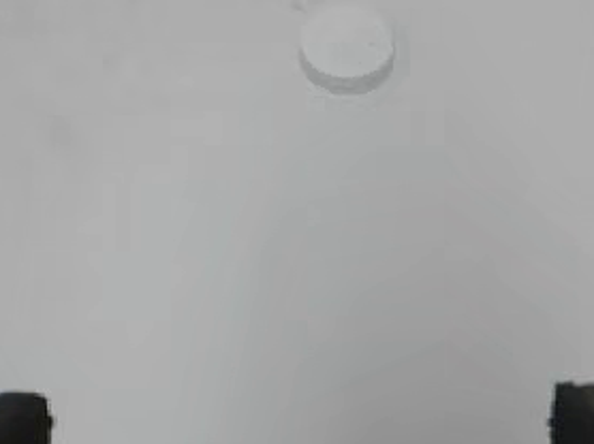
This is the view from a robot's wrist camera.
I'd like the distance from the camera to the surface at (590, 284). -> Roughly 39.4 cm.
Say the depth of the surface at (274, 176). -> Roughly 42.4 cm.
Which is nearer in depth, the surface at (306, 410) or the surface at (101, 120)? -> The surface at (306, 410).
